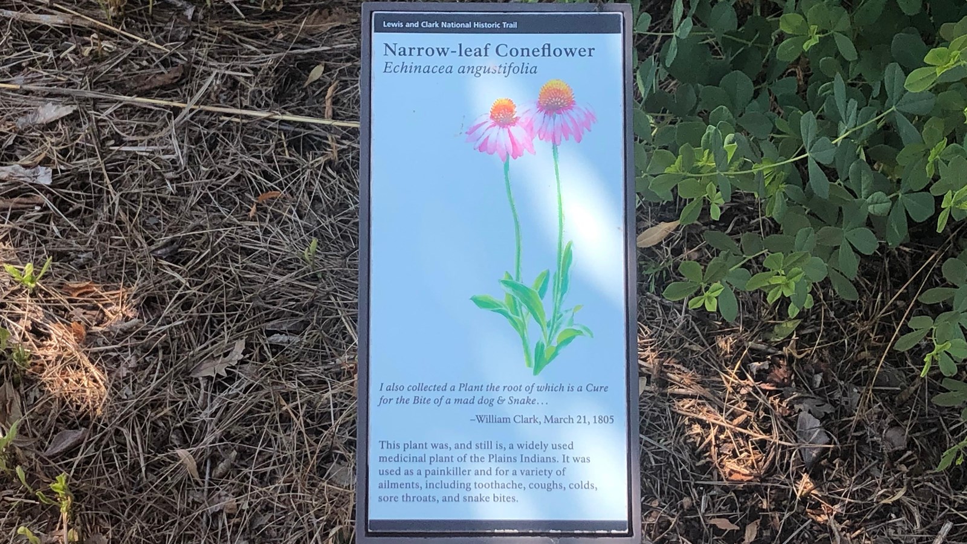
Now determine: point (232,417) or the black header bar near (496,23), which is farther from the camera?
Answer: point (232,417)
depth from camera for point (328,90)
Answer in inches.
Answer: 38 in
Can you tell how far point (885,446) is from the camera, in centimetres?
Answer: 90 cm
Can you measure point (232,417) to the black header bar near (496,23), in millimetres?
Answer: 433 mm
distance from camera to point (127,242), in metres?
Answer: 0.92 m
